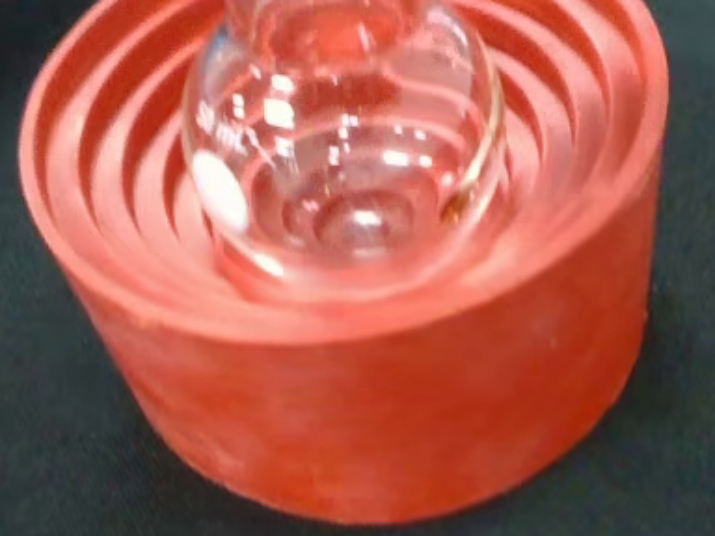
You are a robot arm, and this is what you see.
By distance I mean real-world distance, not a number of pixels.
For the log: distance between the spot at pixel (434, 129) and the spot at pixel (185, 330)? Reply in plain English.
About 4.7 cm.
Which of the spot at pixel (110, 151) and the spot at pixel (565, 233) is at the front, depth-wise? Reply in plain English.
It's the spot at pixel (565, 233).
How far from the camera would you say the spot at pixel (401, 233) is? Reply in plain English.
Depth: 16.5 cm.
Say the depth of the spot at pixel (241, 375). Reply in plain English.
The camera is 14.8 cm from the spot at pixel (241, 375).
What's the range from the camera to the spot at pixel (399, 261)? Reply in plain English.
Approximately 16.6 cm.
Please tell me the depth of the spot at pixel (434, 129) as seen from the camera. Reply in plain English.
About 16.3 cm.
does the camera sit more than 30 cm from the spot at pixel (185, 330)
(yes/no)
no
